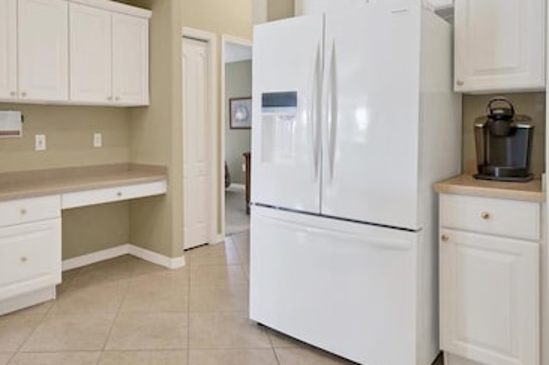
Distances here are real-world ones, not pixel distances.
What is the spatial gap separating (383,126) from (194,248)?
2.71 meters

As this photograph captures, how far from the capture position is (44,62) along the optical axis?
2.61 meters

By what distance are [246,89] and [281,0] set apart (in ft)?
15.3

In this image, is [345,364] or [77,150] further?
[77,150]

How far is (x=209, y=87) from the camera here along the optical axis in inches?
165

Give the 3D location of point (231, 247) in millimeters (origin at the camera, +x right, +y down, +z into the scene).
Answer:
(-474, 649, 4348)

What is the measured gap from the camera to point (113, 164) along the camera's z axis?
358 cm

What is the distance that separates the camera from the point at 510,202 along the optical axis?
208 cm

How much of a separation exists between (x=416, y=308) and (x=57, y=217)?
223 centimetres

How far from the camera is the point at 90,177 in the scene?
3.18m

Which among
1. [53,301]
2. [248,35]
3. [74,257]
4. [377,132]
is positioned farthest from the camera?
[248,35]

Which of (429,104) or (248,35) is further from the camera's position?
(248,35)

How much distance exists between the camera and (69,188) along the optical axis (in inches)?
107

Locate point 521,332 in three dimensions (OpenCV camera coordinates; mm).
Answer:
(1044, 634, 2132)

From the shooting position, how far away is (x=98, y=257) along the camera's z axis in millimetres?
3597

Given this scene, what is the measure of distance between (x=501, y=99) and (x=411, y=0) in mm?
900

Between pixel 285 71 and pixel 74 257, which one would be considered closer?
pixel 285 71

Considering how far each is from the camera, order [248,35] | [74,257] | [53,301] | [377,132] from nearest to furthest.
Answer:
1. [377,132]
2. [53,301]
3. [74,257]
4. [248,35]

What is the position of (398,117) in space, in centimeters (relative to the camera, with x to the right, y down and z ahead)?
(55, -31, 200)

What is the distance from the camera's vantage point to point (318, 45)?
2145 millimetres

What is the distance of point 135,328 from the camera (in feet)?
8.33

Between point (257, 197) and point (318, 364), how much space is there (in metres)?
0.91

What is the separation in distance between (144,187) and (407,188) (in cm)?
209
